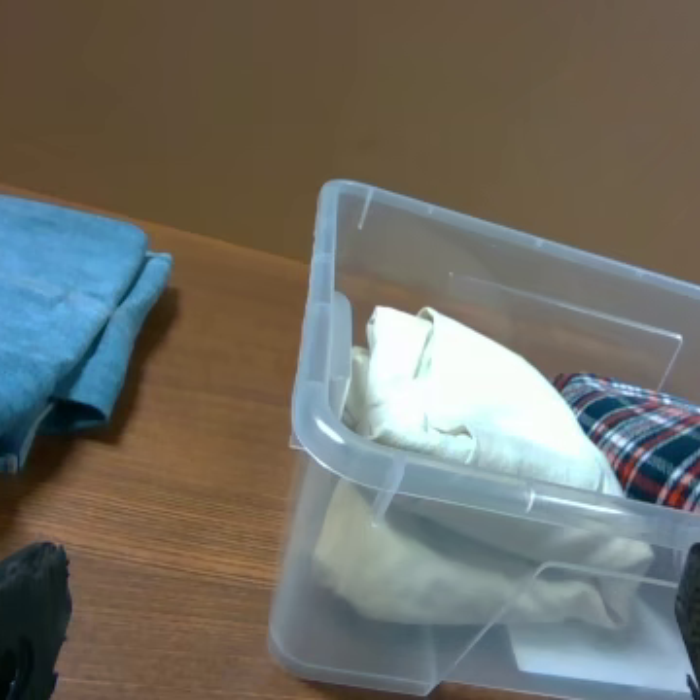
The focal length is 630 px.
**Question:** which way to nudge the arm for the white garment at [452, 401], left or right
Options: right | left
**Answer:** right

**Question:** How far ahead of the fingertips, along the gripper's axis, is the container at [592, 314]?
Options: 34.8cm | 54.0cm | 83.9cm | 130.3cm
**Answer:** 34.8cm

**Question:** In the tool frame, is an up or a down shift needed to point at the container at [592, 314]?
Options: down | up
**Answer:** down

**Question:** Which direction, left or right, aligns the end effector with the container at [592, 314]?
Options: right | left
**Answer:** right

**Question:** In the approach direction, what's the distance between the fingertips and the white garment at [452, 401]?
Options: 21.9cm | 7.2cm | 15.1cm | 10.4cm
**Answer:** 21.9cm

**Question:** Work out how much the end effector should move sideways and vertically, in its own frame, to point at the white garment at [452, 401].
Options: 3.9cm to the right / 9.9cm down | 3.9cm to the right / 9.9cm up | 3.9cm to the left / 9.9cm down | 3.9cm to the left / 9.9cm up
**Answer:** 3.9cm to the right / 9.9cm down

